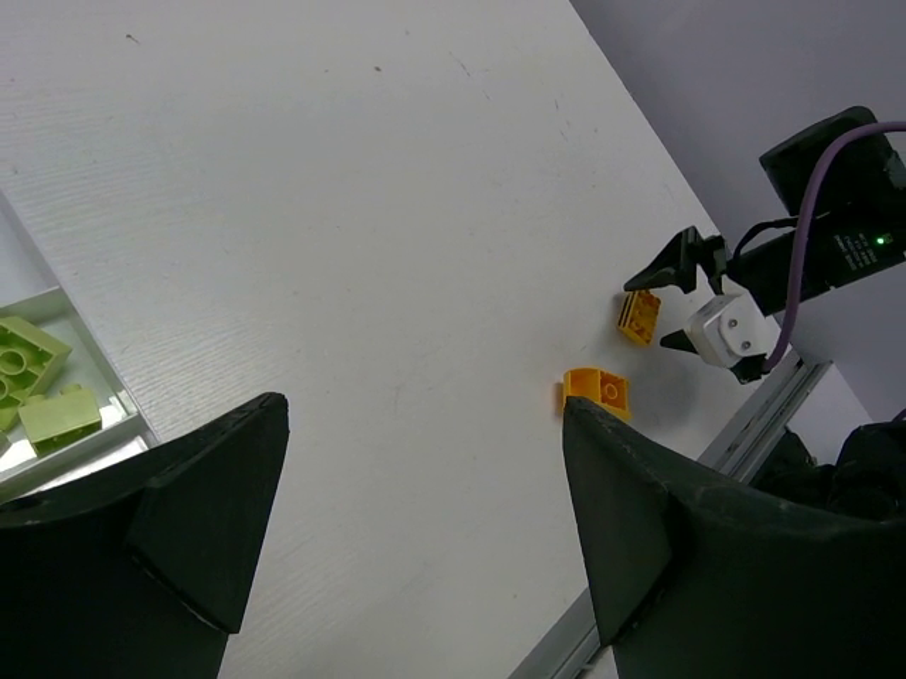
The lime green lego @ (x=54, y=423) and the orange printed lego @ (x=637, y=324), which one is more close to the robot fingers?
The lime green lego.

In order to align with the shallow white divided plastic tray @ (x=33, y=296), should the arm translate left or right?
Left.

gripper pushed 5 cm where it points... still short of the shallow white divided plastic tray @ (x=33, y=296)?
Yes.

